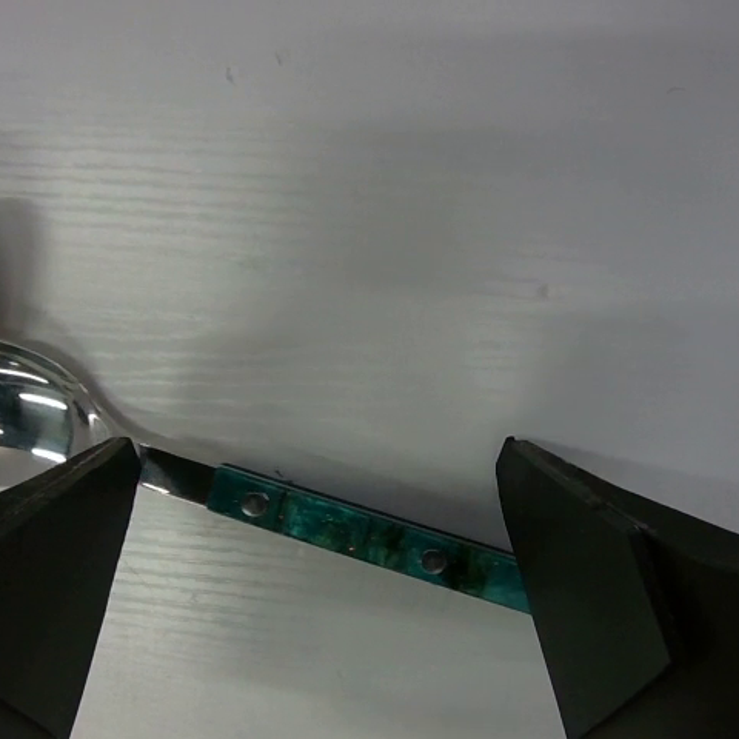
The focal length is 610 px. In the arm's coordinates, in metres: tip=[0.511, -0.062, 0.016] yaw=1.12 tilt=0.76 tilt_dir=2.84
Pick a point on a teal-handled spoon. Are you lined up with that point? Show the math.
Teal-handled spoon: at (365, 539)
Spot straight below the gripper: (318, 444)
Offset right in the image ≈ 0.013 m
Offset up in the image ≈ -0.024 m
Image right, in the arm's axes = (cos(yaw), sin(yaw)) = (cos(1.12), sin(1.12)) = (0.436, 0.900)
Image up, in the arm's axes = (-sin(yaw), cos(yaw)) = (-0.900, 0.436)
Move = offset right × image right + offset up × image up = 0.013 × (0.436, 0.900) + (-0.024) × (-0.900, 0.436) = (0.027, 0.001) m
New position = tip + move = (0.511, -0.062) + (0.027, 0.001) = (0.538, -0.061) m
Distance to move = √(0.027² + 0.001²) = 0.027 m
Lined up (within 0.02 m)? 0.027 ≥ 0.02, so no
